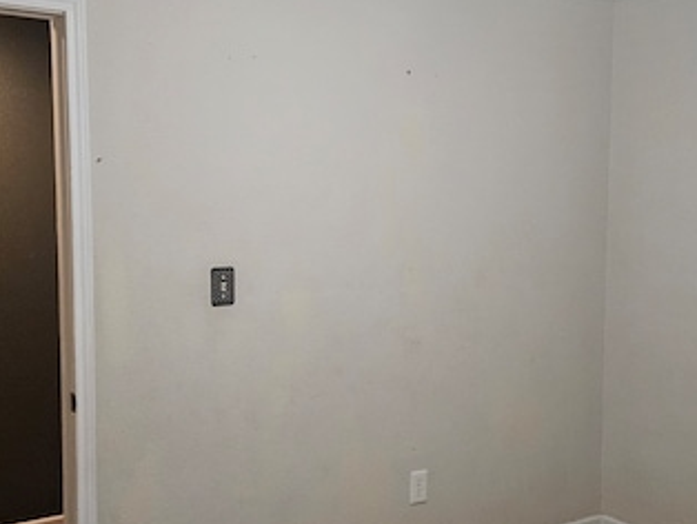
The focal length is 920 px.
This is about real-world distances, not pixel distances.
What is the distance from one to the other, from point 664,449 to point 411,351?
3.82 ft

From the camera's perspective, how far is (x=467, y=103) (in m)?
3.39

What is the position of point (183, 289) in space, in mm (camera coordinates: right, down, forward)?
(-502, 86, 2880)

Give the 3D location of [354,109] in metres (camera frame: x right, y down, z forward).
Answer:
(0.02, -0.52, 3.14)

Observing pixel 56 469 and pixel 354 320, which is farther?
pixel 56 469

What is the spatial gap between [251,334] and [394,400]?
0.63 meters

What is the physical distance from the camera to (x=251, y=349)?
3.02 m

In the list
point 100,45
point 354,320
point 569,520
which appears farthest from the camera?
point 569,520

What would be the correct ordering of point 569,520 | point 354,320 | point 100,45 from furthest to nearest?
point 569,520
point 354,320
point 100,45

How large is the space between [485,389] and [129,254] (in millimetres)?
1487

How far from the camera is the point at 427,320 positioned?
3.37 metres

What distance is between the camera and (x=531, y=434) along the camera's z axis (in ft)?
12.1

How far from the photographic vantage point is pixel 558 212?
3.67 metres

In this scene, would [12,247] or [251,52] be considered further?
[12,247]

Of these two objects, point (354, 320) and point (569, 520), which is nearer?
point (354, 320)

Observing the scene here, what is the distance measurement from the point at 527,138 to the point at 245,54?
1208 millimetres

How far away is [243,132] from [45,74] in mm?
1378

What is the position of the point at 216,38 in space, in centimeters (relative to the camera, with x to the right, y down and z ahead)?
(-40, -68, 287)

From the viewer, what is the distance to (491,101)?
11.3ft

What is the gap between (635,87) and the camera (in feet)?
12.0

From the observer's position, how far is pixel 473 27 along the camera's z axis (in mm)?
3380

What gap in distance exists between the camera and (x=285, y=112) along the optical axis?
3009mm

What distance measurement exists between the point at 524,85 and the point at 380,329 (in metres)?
1.12
